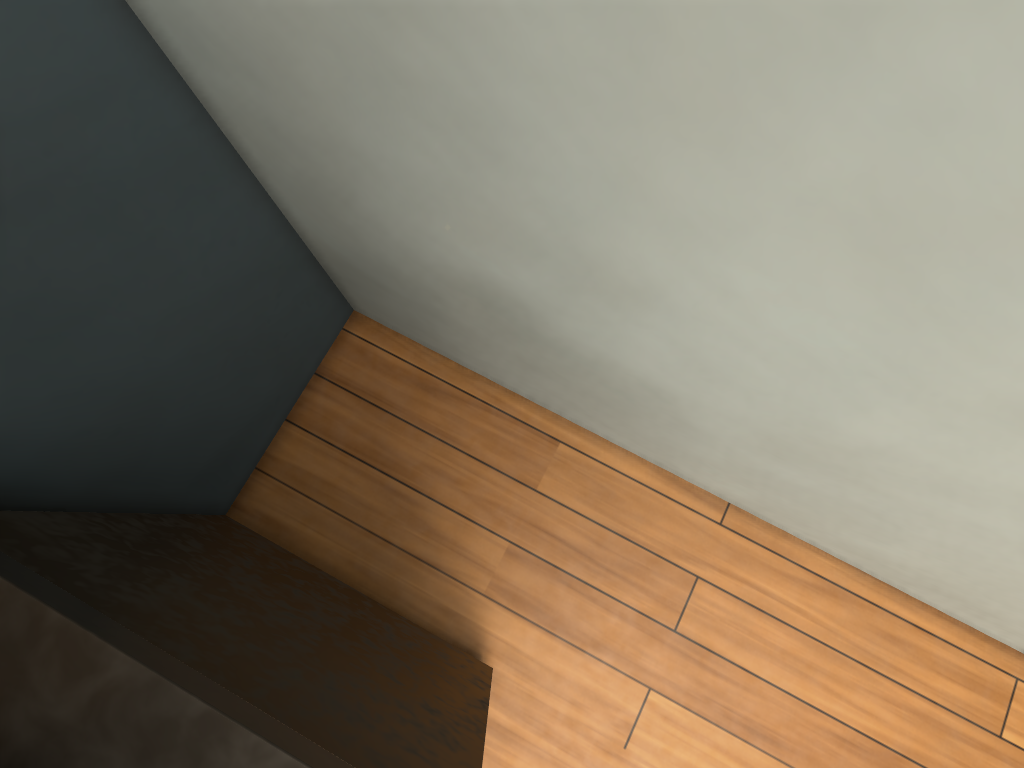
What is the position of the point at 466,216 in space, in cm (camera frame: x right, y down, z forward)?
(-5.5, -20.4, 69.7)

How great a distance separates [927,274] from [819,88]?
0.583ft

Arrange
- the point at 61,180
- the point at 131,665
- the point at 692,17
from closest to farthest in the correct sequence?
the point at 692,17, the point at 131,665, the point at 61,180

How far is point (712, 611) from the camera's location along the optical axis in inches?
54.09

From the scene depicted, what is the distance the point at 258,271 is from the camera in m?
1.08

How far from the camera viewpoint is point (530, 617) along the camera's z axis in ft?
4.49

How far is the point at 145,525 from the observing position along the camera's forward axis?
100.6cm

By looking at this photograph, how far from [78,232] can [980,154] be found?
2.901 feet

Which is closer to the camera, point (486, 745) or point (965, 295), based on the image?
point (965, 295)

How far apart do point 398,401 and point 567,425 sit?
1.456 ft

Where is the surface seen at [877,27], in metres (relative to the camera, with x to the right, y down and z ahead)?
(0.181, -0.176, 0.283)

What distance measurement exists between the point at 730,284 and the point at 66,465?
0.96 m

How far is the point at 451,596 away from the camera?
4.525ft

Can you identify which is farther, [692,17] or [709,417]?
[709,417]

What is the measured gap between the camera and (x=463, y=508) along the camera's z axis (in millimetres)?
1427

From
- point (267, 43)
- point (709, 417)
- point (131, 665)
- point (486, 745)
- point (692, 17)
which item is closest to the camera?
point (692, 17)

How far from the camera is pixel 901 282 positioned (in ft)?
1.43

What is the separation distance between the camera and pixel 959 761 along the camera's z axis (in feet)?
4.27

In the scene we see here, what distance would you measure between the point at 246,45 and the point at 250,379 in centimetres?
78.1

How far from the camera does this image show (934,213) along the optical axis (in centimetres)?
36.4

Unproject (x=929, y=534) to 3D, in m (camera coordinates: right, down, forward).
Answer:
(0.671, 0.242, 0.919)

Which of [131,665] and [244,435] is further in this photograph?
[244,435]

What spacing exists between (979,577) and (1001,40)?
1061 millimetres
